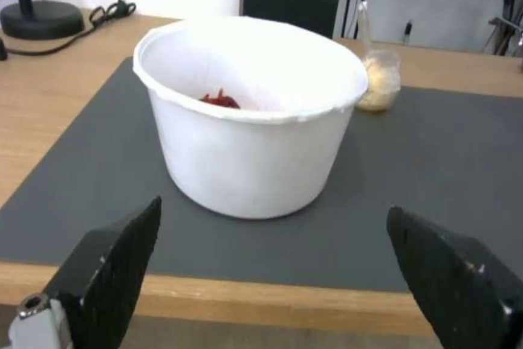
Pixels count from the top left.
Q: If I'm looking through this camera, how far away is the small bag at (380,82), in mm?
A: 440 mm
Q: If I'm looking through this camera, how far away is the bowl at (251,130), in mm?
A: 219 mm
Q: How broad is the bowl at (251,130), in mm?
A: 193 mm
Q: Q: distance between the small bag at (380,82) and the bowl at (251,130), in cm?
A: 31.3 cm
